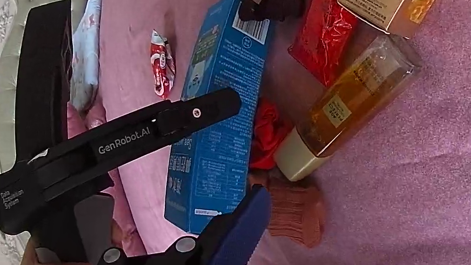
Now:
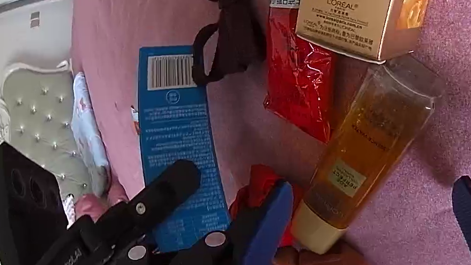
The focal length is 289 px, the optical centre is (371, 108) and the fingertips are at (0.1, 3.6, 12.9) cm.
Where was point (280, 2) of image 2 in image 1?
out of view
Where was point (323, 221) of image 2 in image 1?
[306, 147]
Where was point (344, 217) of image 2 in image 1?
[324, 147]
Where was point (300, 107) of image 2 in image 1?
[317, 57]
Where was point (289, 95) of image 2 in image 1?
[311, 46]
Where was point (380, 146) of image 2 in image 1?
[370, 92]
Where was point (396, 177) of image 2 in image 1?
[370, 130]
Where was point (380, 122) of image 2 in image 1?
[374, 74]
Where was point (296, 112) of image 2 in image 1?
[312, 60]
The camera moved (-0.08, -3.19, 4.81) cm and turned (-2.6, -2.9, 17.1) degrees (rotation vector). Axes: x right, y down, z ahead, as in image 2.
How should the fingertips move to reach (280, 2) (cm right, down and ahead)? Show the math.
Match in image 1: out of view, so can't triangulate
Depth ≈ 12.1 cm
Right of the camera ≈ -4.1 cm
Down from the camera ≈ -4.8 cm
Offset = (right, down, depth) - fingertips = (-4.1, -4.8, 12.1) - (0.1, 3.6, 12.9) = (-4.2, -8.4, -0.8) cm
Would the fingertips close on that exact spot? no
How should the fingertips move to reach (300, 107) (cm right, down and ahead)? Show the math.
Match in image 1: (317, 57)
Lens distortion: small
Without the rotation = (317, 57) rotated by (2.6, 2.9, -17.1) degrees = (317, 60)
Parallax in y = 60 - 107 = -47 px
Pixels from centre = 60 - 108 = -48 px
Depth = (focal length × move down - pixels from centre × move ahead) / parallax = (289 × (-3.19) - (-48) × 4.81) / (-47) = (-921.91 - (-230.88)) / (-47) = -691.03 / (-47) = 14.7 cm
Right of the camera = (x - centre x) × depth / focal length = (300 - 371) × 14.7 / 289 = -3.6 cm
Down from the camera = (y - centre y) × depth / focal length = (107 - 108) × 14.7 / 289 = -0.1 cm
Offset = (right, down, depth) - fingertips = (-3.6, -0.1, 14.7) - (0.1, 3.6, 12.9) = (-3.7, -3.7, 1.8) cm
Would the fingertips close on that exact spot? no
